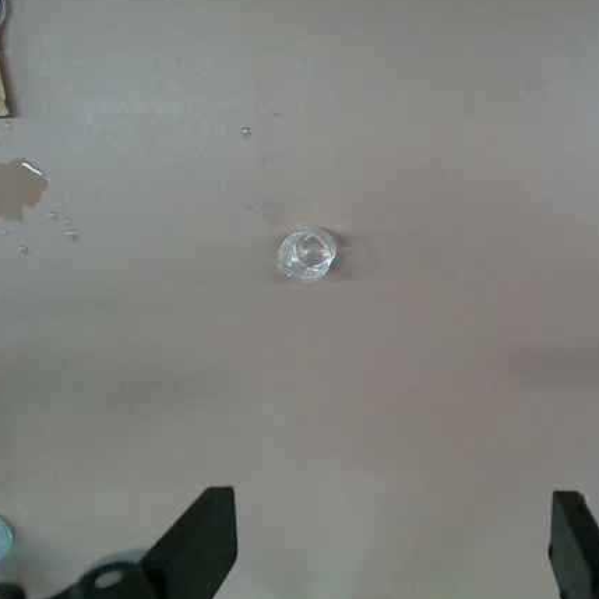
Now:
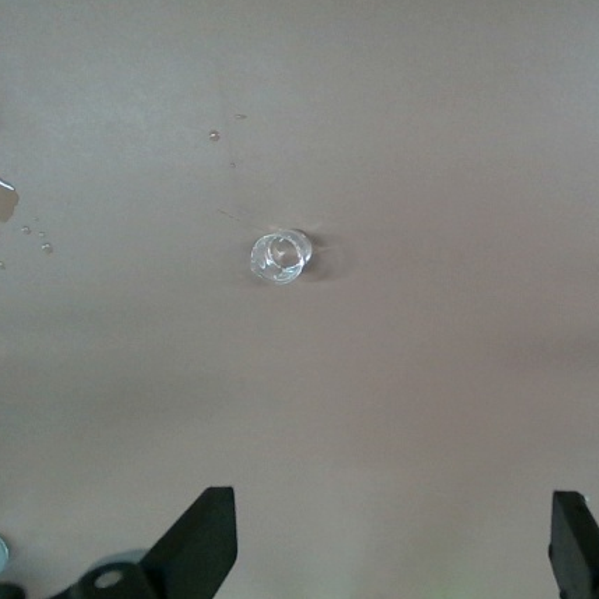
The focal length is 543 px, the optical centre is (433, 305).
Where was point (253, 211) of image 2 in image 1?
[280, 208]
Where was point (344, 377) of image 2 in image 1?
[360, 377]
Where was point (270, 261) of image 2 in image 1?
[295, 259]
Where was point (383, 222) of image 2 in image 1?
[408, 225]
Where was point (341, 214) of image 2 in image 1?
[367, 215]
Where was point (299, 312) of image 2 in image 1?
[320, 310]
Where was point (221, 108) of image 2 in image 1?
[255, 104]
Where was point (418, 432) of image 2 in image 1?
[430, 434]
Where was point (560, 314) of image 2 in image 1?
[577, 324]
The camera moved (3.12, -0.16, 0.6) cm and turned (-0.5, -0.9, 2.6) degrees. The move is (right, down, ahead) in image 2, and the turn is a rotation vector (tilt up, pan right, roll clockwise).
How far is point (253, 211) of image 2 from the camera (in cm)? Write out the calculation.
Match in image 1: (280, 208)
Lens distortion: small
Without the rotation = (280, 208) rotated by (0.5, 0.9, -2.6) degrees = (285, 210)
Shift in x = 285 − 253 = 32 px
Pixels from centre = 285 − 433 = -148 px
Depth = (focal length × move right − pixels from centre × move ahead) / shift = (543 × 3.12 − (-148) × 0.6) / 32 = (1694.16 − (-88.8)) / 32 = 1782.96 / 32 = 55.7 cm
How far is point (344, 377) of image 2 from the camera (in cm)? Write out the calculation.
Match in image 1: (360, 377)
Lens distortion: small
Without the rotation = (360, 377) rotated by (0.5, 0.9, -2.6) degrees = (372, 375)
Shift in x = 372 − 344 = 28 px
Pixels from centre = 372 − 433 = -61 px
Depth = (focal length × move right − pixels from centre × move ahead) / shift = (543 × 3.12 − (-61) × 0.6) / 28 = (1694.16 − (-36.6)) / 28 = 1730.76 / 28 = 61.8 cm
